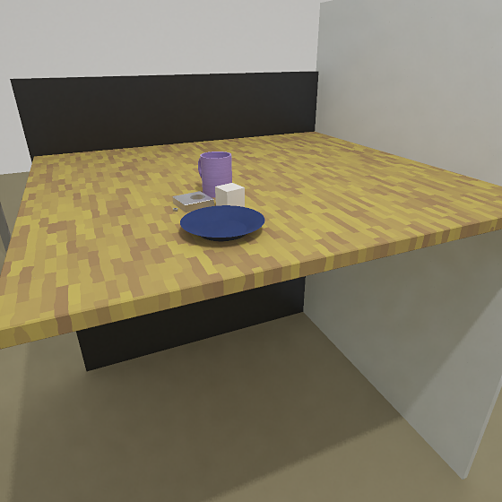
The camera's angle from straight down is 63 degrees.
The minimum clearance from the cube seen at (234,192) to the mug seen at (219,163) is 0.042 meters.
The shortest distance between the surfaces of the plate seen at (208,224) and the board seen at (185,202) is 0.049 meters.
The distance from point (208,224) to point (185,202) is 0.110 meters.
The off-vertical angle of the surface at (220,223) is 88 degrees.
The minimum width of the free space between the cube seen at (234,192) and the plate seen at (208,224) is 0.018 meters.
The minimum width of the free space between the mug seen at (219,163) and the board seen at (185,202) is 0.016 meters.
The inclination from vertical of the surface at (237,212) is 60 degrees.
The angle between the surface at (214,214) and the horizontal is 29 degrees.
